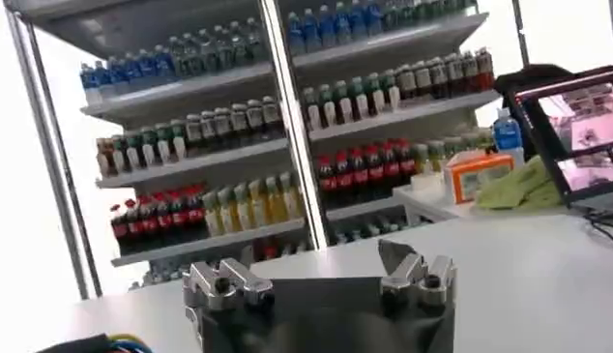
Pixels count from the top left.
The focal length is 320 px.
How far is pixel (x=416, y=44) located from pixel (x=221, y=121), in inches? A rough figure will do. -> Around 38 in.
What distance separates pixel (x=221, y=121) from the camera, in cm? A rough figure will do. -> Around 146 cm.
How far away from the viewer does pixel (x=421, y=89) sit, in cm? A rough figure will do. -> Around 143 cm.
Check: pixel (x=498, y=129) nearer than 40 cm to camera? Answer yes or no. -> No.
